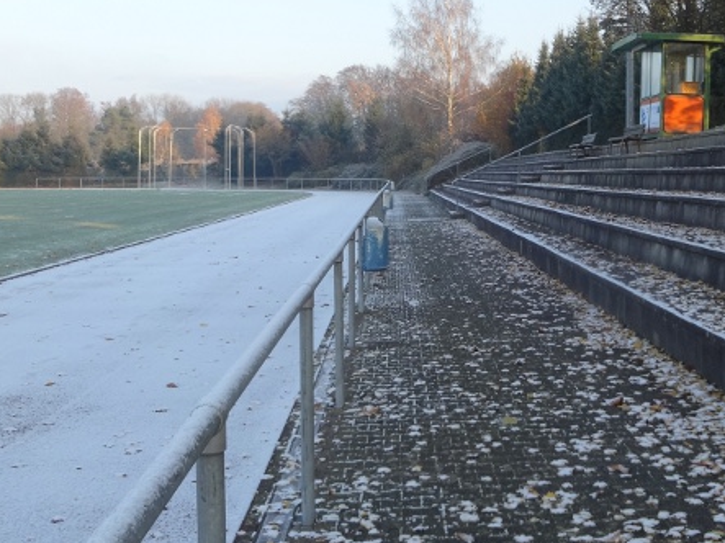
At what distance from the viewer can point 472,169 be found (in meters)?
56.3

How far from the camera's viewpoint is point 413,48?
65984 mm

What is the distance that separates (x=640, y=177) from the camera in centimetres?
1669

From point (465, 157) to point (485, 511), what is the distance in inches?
2113

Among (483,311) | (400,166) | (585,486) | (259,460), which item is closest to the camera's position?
(585,486)

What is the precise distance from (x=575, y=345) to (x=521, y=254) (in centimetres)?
812

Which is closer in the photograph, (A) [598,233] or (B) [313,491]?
(B) [313,491]

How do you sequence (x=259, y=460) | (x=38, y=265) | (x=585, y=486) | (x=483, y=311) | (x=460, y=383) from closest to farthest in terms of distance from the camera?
1. (x=585, y=486)
2. (x=259, y=460)
3. (x=460, y=383)
4. (x=483, y=311)
5. (x=38, y=265)

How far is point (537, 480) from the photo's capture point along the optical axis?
16.5 feet

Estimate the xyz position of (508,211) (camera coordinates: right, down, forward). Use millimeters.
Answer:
(3538, -1448, 24502)

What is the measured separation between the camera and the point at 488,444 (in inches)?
225

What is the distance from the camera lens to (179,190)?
263 feet

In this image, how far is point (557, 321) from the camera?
9891mm

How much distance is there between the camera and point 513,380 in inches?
289

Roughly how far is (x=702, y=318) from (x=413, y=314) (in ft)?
13.3

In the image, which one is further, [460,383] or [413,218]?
[413,218]

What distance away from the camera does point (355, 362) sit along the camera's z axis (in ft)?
27.7

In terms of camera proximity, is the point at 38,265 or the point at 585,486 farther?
the point at 38,265

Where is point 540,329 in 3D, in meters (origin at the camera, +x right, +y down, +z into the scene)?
(1.68, 0.55, 9.46)

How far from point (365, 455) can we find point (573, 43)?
1751 inches

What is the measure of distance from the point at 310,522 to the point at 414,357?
3.96 meters

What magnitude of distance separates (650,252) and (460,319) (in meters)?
2.34

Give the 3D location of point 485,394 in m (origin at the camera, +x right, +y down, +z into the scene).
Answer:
(0.84, 0.85, 6.92)
